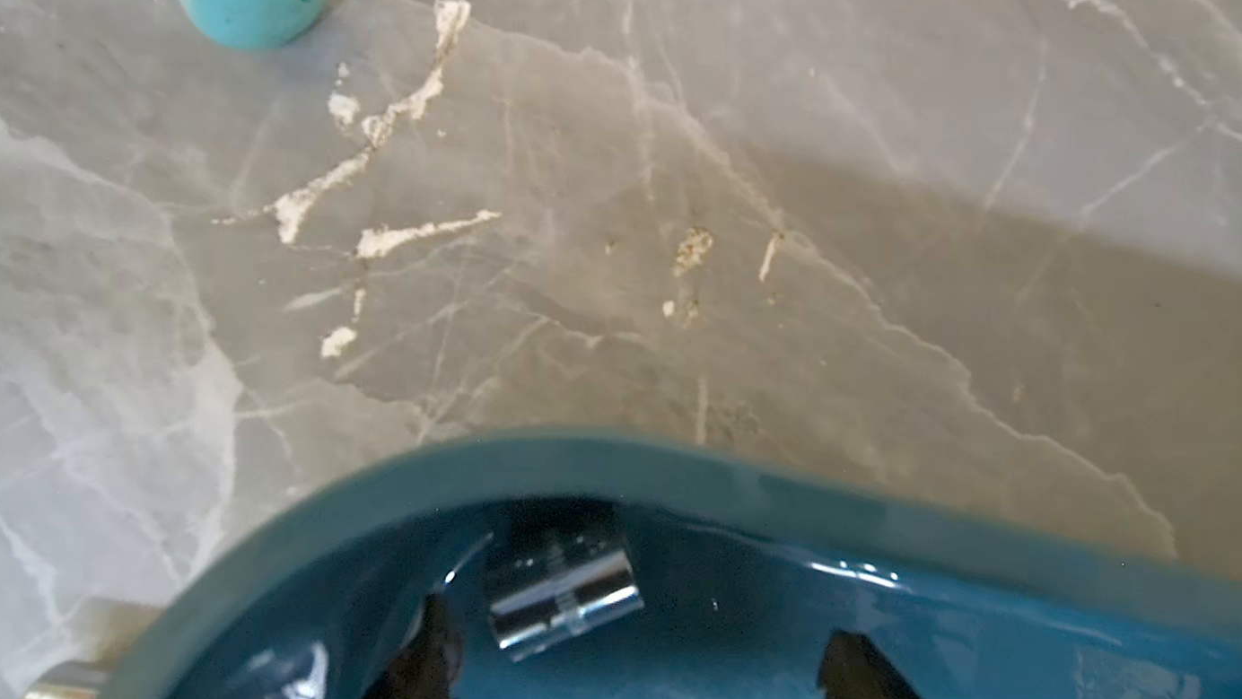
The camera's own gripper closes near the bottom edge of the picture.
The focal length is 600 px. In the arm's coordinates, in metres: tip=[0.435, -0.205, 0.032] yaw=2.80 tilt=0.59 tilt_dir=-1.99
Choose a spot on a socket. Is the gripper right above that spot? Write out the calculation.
Socket: pixel (562, 597)
Going straight down, the gripper lands at: (624, 622)
Offset right in the image ≈ -0.011 m
Offset up in the image ≈ 0.008 m
Image right, in the arm's axes = (cos(yaw), sin(yaw)) = (cos(2.80), sin(2.80)) = (-0.942, 0.335)
Image up, in the arm's axes = (-sin(yaw), cos(yaw)) = (-0.335, -0.942)
Move = offset right × image right + offset up × image up = -0.011 × (-0.942, 0.335) + 0.008 × (-0.335, -0.942) = (0.008, -0.011) m
New position = tip + move = (0.435, -0.205) + (0.008, -0.011) = (0.443, -0.216) m
Distance to move = √(0.008² + (-0.011)²) = 0.014 m
Lined up (within 0.02 m)? 0.014 < 0.02, so yes
